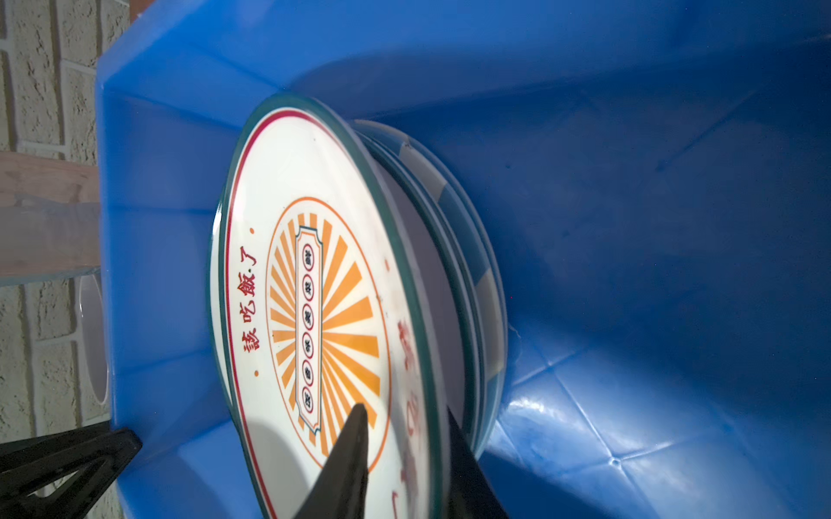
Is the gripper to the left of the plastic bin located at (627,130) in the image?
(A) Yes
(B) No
A
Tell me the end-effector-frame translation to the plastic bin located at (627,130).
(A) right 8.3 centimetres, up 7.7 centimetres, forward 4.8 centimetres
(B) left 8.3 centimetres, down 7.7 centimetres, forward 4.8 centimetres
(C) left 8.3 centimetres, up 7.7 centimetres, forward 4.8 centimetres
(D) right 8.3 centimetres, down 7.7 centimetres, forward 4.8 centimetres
A
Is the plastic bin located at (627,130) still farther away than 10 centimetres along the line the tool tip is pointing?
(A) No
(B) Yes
A
